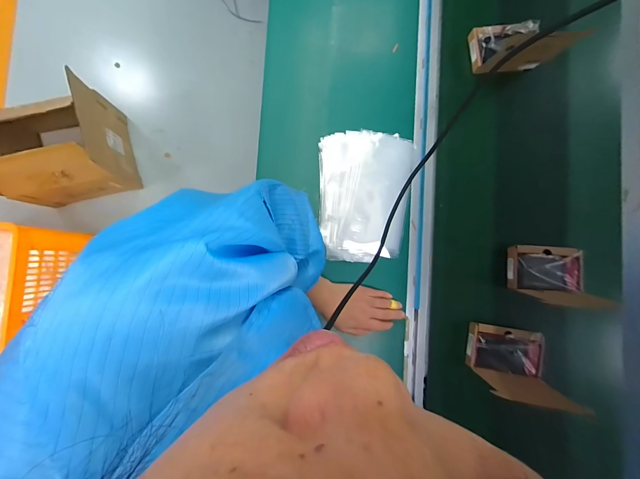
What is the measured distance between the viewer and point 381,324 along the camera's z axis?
53.4 centimetres

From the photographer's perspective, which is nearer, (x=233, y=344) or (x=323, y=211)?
(x=233, y=344)

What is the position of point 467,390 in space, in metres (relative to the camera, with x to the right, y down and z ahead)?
(0.271, 0.279, 0.562)

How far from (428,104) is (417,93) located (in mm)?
32

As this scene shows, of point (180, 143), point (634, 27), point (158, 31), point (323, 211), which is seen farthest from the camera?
point (158, 31)

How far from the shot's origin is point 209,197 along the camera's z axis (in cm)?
22.9

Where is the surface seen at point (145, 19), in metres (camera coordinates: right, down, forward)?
(-0.923, -1.164, 1.611)

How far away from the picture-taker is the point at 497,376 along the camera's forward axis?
516 millimetres

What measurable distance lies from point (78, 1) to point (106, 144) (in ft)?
3.173

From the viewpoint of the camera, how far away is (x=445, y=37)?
0.626 meters

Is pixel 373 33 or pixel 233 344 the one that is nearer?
pixel 233 344

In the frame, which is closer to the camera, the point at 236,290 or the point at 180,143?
the point at 236,290

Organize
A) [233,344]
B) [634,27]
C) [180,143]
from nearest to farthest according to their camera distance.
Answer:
[233,344], [634,27], [180,143]

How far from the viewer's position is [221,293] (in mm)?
153

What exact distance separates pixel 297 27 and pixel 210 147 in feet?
2.614

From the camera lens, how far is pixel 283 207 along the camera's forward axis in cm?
32.0

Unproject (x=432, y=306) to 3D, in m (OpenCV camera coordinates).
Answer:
(0.221, 0.130, 0.597)

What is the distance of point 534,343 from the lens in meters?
0.578

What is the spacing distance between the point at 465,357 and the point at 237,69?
60.57 inches

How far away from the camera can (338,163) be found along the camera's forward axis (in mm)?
575

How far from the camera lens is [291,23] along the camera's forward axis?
23.49 inches

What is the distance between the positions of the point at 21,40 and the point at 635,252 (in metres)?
2.095

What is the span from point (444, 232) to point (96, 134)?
1176 mm
